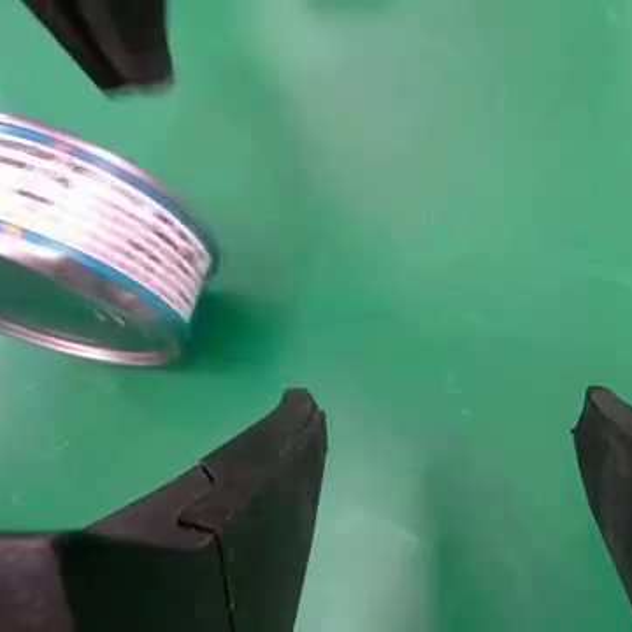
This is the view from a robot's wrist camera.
1. Where's the silver-lidded tin at (x=14, y=222) relative to you, gripper frame, all three ways in inches?
4.0 inches left / 1.2 inches up / 1.5 inches forward
